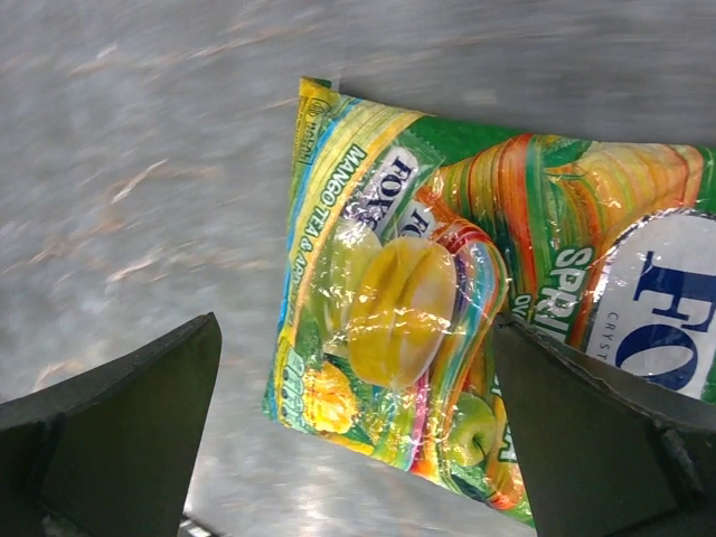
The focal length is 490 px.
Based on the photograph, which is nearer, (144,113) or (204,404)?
(204,404)

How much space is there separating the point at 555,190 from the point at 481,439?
0.250ft

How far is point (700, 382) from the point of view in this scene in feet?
0.402

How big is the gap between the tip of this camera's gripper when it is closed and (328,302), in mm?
16

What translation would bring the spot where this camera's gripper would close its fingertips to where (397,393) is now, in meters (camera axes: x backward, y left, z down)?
(-0.005, -0.014, 0.023)

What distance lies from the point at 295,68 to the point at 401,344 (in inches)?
4.33

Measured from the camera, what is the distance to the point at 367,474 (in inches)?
7.87

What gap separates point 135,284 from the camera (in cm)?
23.3

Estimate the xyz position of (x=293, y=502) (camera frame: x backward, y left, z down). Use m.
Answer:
(-0.218, 0.029, 0.106)

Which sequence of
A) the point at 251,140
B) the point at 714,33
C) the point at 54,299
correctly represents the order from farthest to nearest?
the point at 54,299 → the point at 251,140 → the point at 714,33

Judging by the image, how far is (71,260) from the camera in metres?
0.248

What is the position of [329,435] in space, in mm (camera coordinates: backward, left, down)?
(-171, 10, 59)

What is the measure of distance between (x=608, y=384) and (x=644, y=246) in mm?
52

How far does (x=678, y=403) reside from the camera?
0.260 feet

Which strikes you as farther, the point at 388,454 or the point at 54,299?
the point at 54,299

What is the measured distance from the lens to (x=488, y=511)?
18.2 centimetres

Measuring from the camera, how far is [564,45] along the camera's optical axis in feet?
0.483

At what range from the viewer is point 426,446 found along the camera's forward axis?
0.154 metres

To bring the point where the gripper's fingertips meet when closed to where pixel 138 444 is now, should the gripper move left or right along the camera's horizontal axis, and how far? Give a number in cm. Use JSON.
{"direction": "left", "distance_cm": 4.2}

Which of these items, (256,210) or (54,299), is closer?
(256,210)

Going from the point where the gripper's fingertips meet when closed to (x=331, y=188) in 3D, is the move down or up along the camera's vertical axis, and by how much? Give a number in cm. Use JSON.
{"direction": "up", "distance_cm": 4.3}

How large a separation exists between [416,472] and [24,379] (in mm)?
247

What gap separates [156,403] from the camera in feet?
0.338

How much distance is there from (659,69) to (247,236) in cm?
15.5

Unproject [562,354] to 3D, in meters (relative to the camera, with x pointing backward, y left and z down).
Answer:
(-0.106, -0.045, 0.019)

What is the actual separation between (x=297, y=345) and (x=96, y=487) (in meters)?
0.092

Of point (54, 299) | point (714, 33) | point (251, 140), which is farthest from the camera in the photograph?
point (54, 299)
